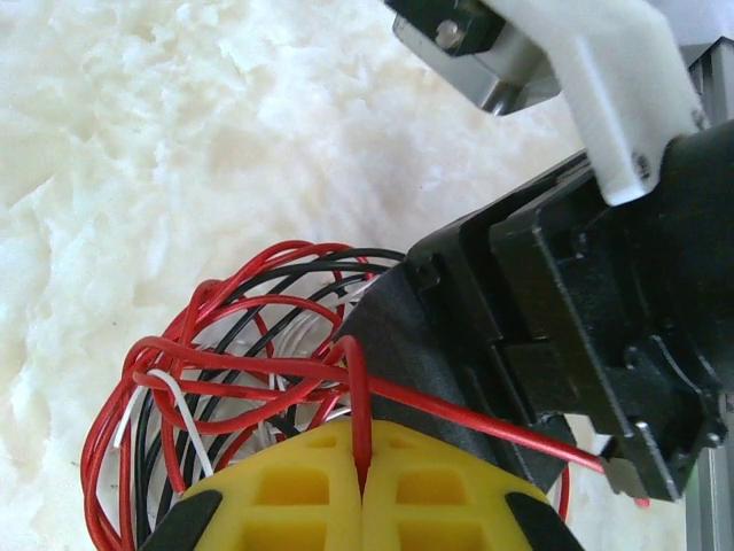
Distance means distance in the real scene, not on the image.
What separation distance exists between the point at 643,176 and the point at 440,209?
0.499 feet

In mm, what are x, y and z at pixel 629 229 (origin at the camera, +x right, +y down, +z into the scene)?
(54, -10, 89)

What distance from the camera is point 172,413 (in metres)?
0.149

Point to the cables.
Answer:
[235, 346]

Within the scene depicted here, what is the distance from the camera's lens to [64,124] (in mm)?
209

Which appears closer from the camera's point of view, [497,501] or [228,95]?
[497,501]

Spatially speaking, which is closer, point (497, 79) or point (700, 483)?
point (497, 79)

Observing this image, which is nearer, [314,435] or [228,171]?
[314,435]

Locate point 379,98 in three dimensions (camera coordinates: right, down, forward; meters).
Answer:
(0.011, -0.103, 0.255)

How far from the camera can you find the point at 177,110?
0.737 ft

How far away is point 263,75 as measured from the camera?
0.802ft

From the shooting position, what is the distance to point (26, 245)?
18.5cm

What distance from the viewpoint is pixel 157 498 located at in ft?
0.531

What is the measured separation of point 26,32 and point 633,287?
288mm

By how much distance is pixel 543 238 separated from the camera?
0.075 m

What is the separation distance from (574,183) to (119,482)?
0.551 feet

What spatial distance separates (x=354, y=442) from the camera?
0.254 ft

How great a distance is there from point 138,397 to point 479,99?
0.498 feet
